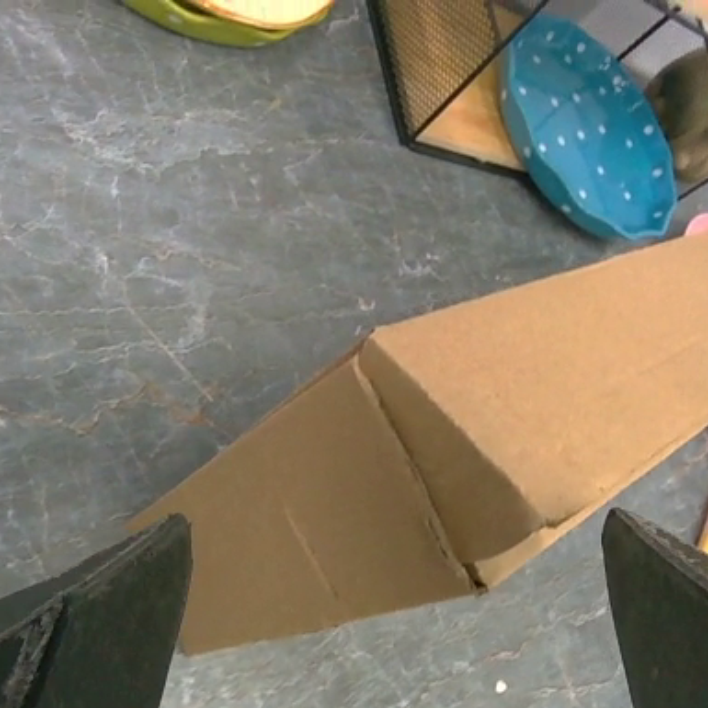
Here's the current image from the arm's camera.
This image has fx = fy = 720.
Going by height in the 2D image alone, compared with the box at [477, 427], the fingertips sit lower.
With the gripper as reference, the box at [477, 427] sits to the right.
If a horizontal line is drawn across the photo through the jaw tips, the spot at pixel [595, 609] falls below it.
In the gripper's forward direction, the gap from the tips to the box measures 19 mm.
